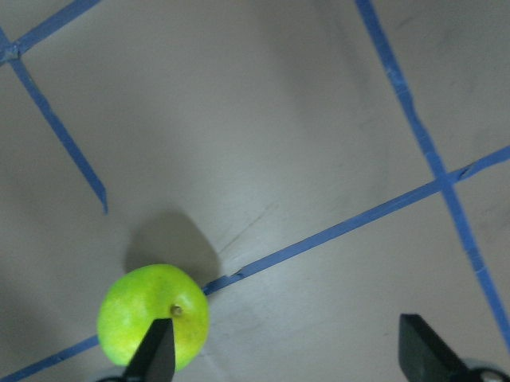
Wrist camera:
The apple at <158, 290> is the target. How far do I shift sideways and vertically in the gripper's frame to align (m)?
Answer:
Move 0.083 m to the left and 0.023 m down.
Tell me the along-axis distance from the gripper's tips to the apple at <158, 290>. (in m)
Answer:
About 0.104 m, forward only.
